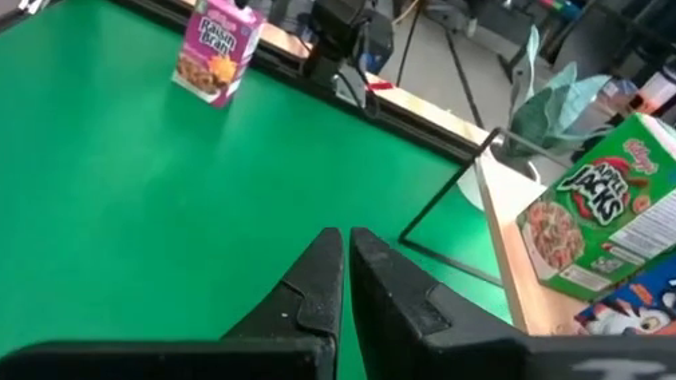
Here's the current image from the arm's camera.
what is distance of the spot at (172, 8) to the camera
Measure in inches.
25.4 in.
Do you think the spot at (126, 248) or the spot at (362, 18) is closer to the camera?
The spot at (126, 248).
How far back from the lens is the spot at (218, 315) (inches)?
14.0 in.
